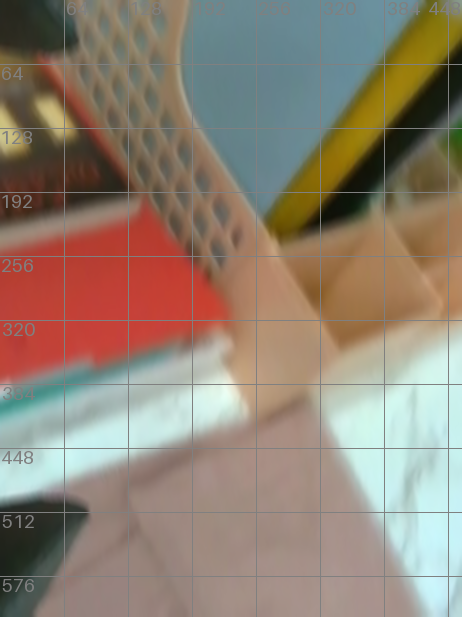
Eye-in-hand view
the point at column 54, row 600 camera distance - 0.35 metres
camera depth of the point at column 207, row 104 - 0.41 metres
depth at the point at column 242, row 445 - 0.43 metres
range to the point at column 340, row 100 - 0.34 metres
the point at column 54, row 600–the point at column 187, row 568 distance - 0.07 metres
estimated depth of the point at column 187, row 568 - 0.39 metres
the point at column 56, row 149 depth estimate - 0.43 metres
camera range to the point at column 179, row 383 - 0.44 metres
